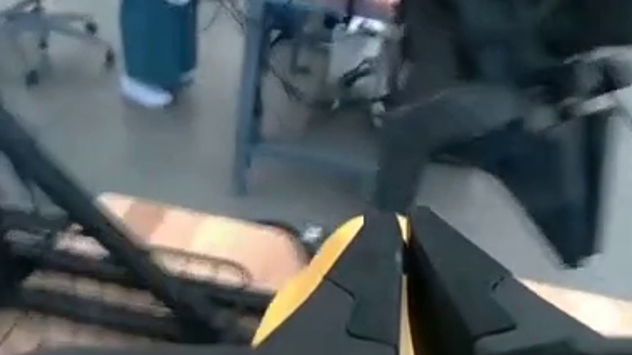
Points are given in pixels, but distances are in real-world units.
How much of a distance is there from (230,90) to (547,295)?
6.726 ft

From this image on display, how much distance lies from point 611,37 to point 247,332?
1.404 ft

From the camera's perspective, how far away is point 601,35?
0.230 metres

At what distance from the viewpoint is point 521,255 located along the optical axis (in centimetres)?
189.3

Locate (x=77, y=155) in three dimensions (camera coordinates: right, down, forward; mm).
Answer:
(-858, -81, 1992)

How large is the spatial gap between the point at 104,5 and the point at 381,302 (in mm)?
3415

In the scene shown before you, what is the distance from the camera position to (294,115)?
2.210 metres

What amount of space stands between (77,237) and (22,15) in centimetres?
258.0

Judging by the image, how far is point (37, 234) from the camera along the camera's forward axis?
59.6 centimetres

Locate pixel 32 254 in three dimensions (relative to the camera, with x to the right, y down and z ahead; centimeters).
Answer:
(-29.3, 7.9, 57.8)

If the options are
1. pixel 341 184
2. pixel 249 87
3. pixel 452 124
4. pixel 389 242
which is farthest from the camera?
pixel 341 184

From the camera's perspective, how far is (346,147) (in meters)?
2.082

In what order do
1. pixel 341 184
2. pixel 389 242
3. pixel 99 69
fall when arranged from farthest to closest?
pixel 99 69
pixel 341 184
pixel 389 242

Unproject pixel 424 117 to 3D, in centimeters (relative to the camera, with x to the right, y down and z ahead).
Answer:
(4.3, -2.4, 20.8)

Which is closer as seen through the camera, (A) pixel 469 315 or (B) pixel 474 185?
(A) pixel 469 315

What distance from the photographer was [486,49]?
0.245 metres

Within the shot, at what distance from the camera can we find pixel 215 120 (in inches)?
90.47

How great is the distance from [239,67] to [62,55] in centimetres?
82.6

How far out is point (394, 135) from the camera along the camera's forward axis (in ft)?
0.719

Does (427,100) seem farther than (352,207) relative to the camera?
No

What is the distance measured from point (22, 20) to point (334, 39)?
61.37 inches

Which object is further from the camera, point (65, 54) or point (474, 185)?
point (65, 54)

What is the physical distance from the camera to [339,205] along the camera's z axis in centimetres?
194.9
